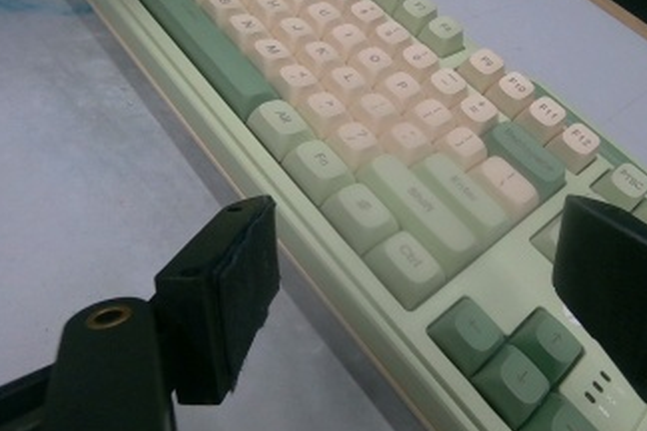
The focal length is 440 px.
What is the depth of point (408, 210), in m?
0.150
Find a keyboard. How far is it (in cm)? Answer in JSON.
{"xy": [420, 154], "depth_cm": 16.9}
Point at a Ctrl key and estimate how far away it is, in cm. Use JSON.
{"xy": [402, 264], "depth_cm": 13.8}
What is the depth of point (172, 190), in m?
0.163
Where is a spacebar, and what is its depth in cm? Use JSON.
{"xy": [234, 76], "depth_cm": 16.8}
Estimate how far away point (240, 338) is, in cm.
7.7
